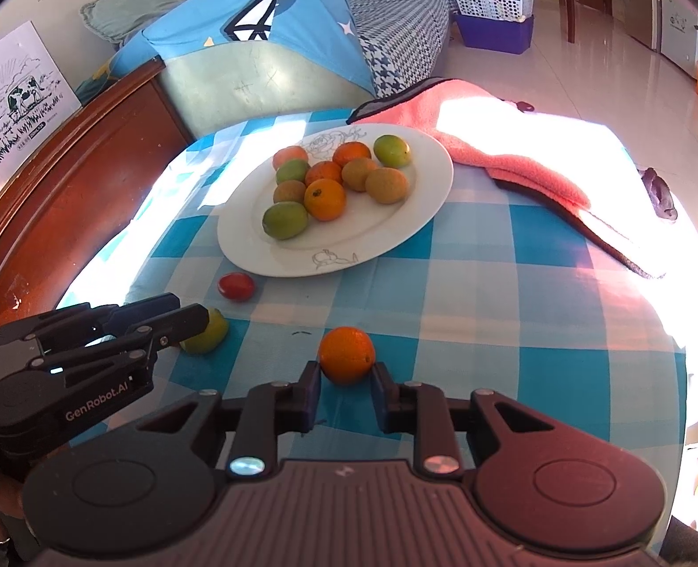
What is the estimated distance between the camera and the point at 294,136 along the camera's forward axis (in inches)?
14.95

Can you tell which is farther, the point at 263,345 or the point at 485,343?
the point at 263,345

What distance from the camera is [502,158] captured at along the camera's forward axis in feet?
0.71

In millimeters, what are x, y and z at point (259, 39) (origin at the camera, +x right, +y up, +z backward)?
(-111, 312, -323)

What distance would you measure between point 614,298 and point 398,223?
0.15m

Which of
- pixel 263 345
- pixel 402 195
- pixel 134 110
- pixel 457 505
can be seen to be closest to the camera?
pixel 457 505

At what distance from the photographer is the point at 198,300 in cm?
24.7

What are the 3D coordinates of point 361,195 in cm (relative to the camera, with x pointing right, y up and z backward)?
(1.0, 7.0, -25.6)

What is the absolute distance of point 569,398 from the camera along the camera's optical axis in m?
0.14

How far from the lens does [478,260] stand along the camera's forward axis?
20.0 cm

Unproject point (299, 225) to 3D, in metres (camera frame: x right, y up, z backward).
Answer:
(-0.036, 0.042, -0.237)

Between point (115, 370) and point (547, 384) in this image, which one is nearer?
point (115, 370)

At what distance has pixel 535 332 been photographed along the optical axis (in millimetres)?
162

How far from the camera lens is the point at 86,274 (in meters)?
0.33

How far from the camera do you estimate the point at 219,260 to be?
0.27 metres

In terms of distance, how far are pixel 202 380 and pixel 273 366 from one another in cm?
5.6

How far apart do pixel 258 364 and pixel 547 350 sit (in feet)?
0.56

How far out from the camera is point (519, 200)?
0.724ft

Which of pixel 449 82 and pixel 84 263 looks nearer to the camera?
pixel 449 82

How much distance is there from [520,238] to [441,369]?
0.11 metres

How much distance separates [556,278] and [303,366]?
0.544ft

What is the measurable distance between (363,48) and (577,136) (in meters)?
0.31

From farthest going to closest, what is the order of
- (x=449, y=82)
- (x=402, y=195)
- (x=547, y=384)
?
(x=449, y=82) → (x=402, y=195) → (x=547, y=384)
